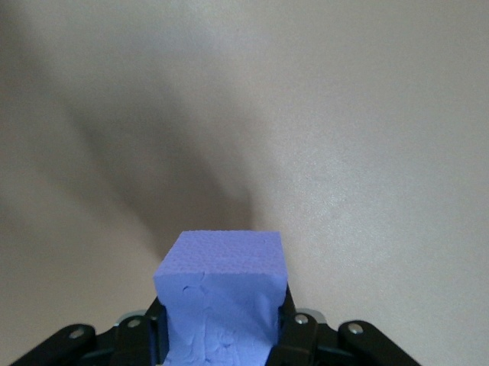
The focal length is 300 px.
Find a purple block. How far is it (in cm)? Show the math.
Pixel: (221, 280)
Edge pixels: (159, 298), (283, 298)
Apparent span = 283 - 159 = 124 px
True span ≈ 5.3 cm
Depth = focal length * true span / apparent span = 300 * 5.3 / 124 = 12.8 cm
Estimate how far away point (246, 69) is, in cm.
20.7
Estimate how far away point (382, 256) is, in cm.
22.4
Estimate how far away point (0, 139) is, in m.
0.217
